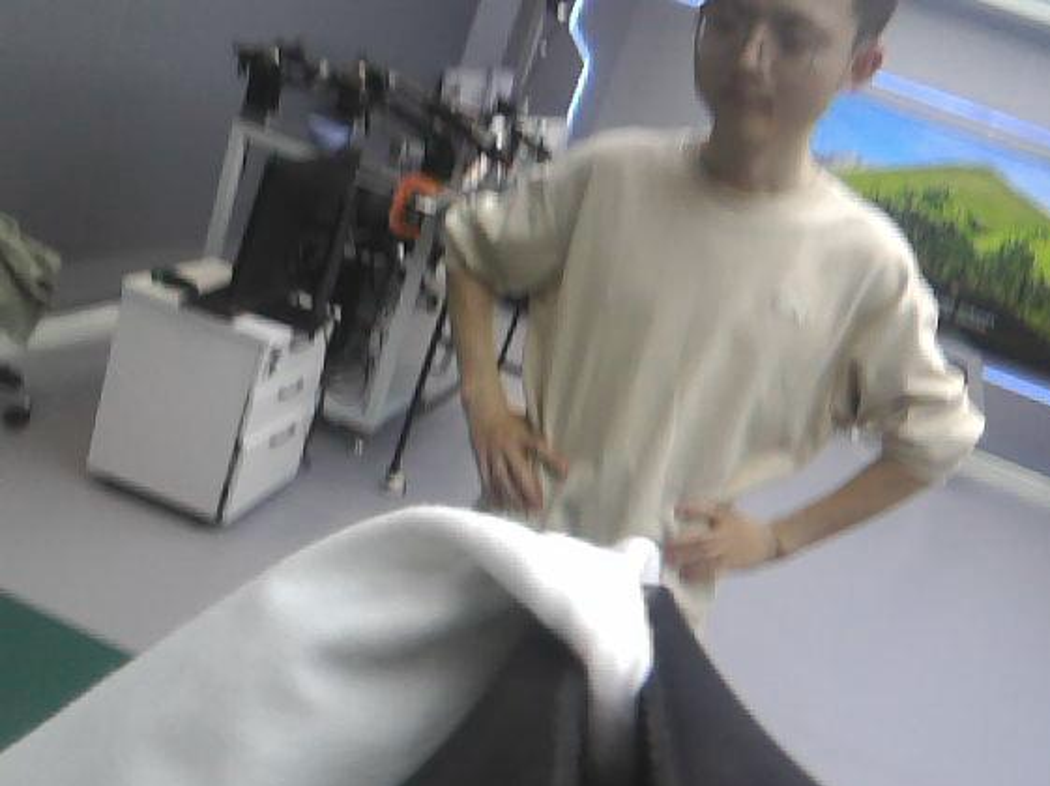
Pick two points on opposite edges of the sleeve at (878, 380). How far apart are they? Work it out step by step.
Actual span ≈ 12.4 cm
Edge pixels: (836, 397), (942, 355)
Span in pixels = √((942 − 836)² + (397 − 355)²) = 114 px
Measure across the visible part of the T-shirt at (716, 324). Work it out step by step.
Actual span ≈ 47.2 cm
Edge pixels: (525, 387), (913, 261)
Span in pixels = √((913 − 525)² + (387 − 261)²) = 408 px
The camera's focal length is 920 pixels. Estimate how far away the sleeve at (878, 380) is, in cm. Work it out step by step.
Depth = focal length × actual span / span in pixels = 920 × 12.4 / 114 = 100.1 cm
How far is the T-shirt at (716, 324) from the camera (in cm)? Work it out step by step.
Depth = focal length × actual span / span in pixels = 920 × 47.2 / 408 = 106.4 cm
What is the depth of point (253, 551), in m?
2.419
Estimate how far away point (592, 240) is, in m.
1.062
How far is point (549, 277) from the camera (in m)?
1.142
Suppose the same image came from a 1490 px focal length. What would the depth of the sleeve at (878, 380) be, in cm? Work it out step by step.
Depth = focal length × actual span / span in pixels = 1490 × 12.4 / 114 = 162.1 cm
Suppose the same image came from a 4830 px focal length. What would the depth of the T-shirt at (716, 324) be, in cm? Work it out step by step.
Depth = focal length × actual span / span in pixels = 4830 × 47.2 / 408 = 558.8 cm
